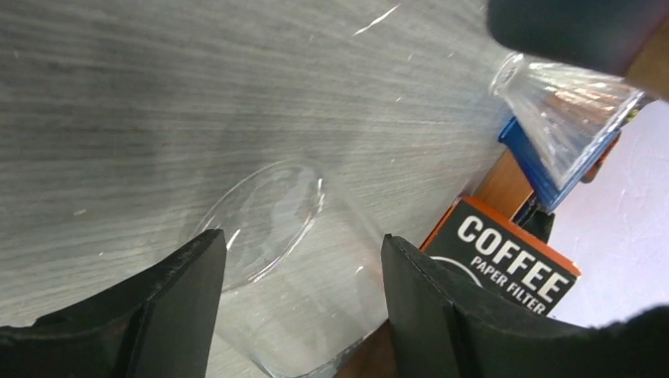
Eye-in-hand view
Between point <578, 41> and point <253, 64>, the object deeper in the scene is point <578, 41>.
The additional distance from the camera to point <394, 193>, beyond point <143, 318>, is 24.0 cm.
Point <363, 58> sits 18.1 cm from the camera.
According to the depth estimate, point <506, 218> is 50.4 cm from the camera.
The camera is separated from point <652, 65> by 20.4 cm.
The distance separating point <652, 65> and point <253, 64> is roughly 18.5 cm.
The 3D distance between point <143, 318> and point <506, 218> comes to 48.9 cm.
